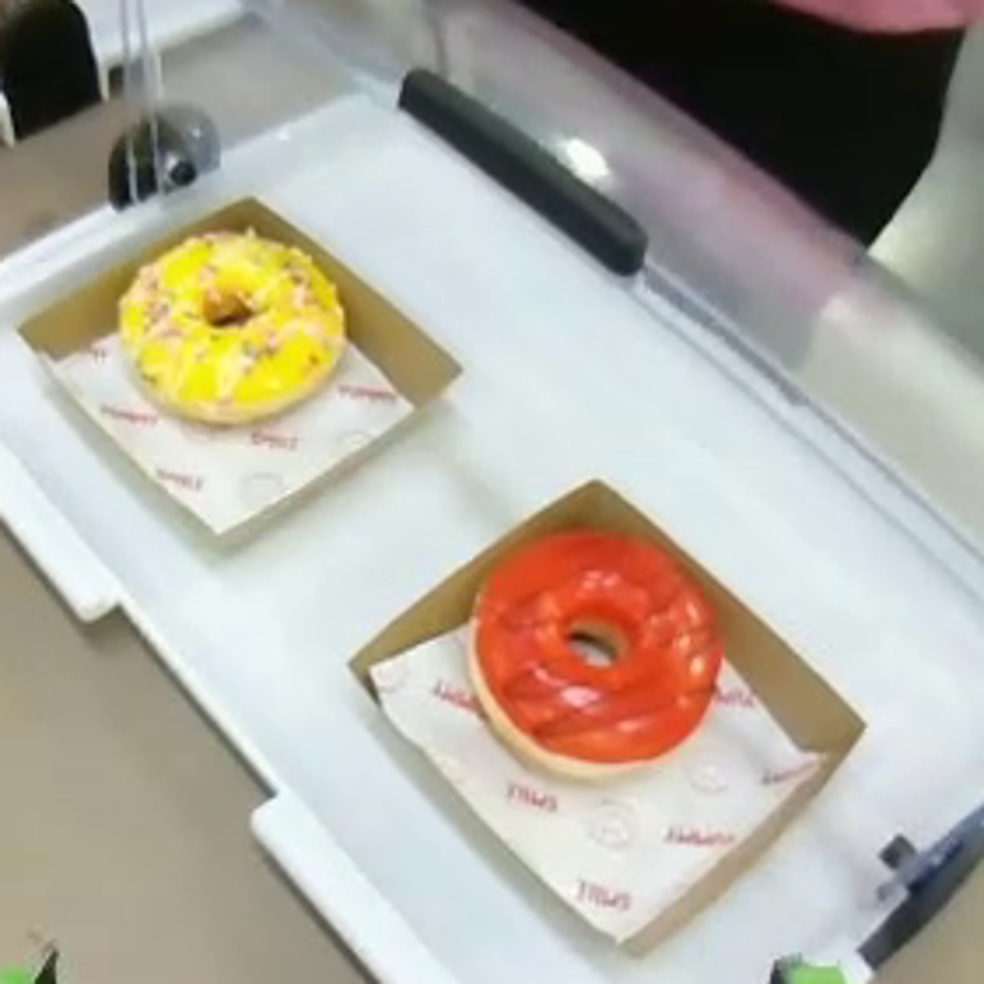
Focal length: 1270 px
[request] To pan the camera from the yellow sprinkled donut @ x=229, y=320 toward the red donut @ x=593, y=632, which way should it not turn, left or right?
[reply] Left.
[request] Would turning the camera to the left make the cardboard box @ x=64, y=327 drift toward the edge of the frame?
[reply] No.
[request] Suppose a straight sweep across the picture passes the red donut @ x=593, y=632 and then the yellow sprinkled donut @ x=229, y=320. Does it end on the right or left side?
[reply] Left.
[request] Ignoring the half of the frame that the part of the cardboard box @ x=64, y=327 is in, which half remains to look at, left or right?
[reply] Right.
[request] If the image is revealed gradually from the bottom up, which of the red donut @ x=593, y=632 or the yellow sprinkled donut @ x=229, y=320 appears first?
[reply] The red donut.
